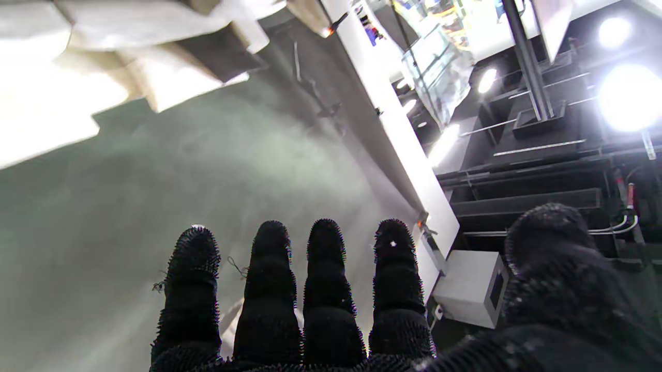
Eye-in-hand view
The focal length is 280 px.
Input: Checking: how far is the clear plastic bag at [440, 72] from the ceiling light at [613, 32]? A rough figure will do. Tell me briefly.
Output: Roughly 113 inches.
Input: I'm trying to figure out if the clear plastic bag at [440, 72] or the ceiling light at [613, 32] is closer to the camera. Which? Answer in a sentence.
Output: Pretty sure it's the clear plastic bag.
